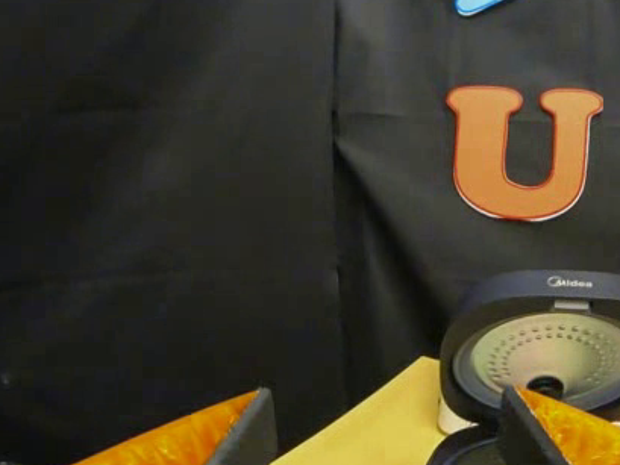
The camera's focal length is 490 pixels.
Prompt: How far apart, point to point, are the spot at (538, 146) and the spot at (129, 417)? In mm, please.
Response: 1004

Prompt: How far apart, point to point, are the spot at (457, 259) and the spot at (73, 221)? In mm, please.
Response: 731

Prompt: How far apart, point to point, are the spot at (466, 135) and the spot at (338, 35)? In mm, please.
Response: 408

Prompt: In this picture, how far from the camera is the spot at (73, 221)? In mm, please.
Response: 758

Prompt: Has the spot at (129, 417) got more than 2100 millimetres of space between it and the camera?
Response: No

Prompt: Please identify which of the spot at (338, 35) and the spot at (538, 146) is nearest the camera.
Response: spot at (538, 146)

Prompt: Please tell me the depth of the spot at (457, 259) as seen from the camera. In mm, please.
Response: 944

